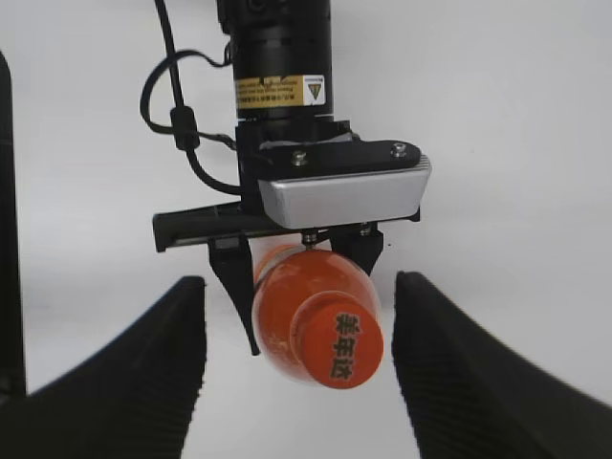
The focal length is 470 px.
In the comparison between the point at (174,295) and the point at (337,360), the closer to the camera is the point at (174,295).
The point at (533,95) is farther from the camera than the point at (35,332) by 82 millimetres.
The estimated distance from the point at (189,76) to the point at (337,360) is 300 millimetres.
The estimated depth of the point at (189,76) from the camera is 386 millimetres.
Measured in 3D, the distance from the point at (346,14) to the point at (533,95) is 187 millimetres.
